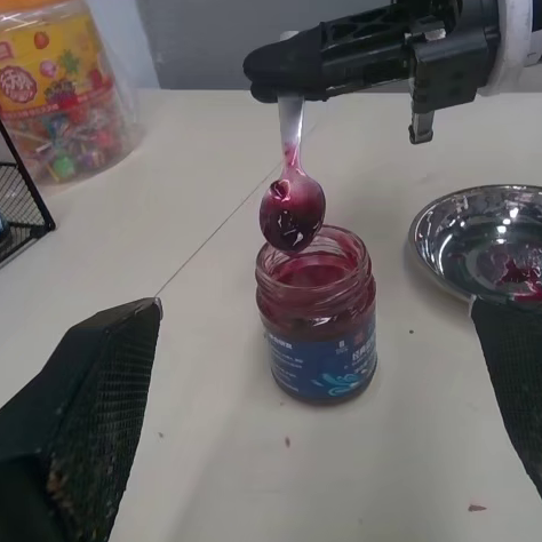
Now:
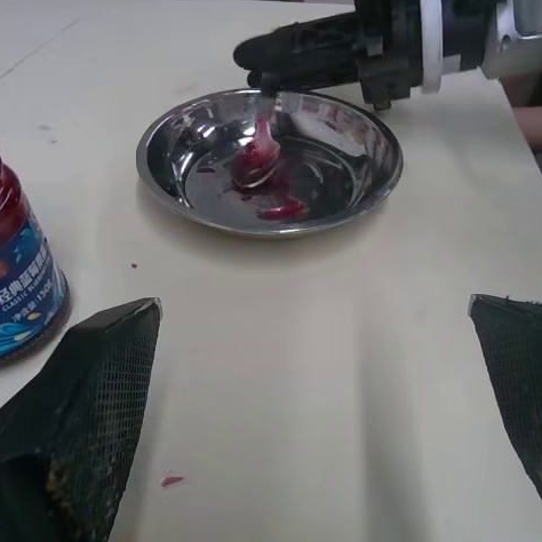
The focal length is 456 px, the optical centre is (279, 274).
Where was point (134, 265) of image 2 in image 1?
[411, 331]
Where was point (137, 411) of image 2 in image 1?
on the gripper
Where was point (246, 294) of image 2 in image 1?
hidden
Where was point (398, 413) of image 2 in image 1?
out of view
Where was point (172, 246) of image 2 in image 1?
[441, 321]
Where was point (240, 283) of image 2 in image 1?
hidden
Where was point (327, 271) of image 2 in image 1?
out of view
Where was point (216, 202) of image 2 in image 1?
[476, 286]
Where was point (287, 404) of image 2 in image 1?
out of view
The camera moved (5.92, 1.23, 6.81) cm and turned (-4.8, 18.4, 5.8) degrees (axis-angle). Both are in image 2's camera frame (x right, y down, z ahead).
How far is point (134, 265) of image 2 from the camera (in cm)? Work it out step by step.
Match in image 1: (411, 331)
Lens distortion: small
With the camera's turn undone = (411, 331) rotated by (4.8, -18.4, -5.8) degrees = (264, 285)
Disparity in x = 264 - 134 = 130 px
Pixels from centre = 264 - 279 = -15 px
Depth = (focal length * move right - pixels from centre * move ahead) / disparity = (456 * 5.92 - (-15) * 6.81) / 130 = (2699.52 - (-102.15)) / 130 = 2801.67 / 130 = 21.6 cm
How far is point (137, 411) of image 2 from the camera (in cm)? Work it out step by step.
Match in image 1: it moves with the camera, so can't triangulate
Depth by eye ~ 8.5 cm
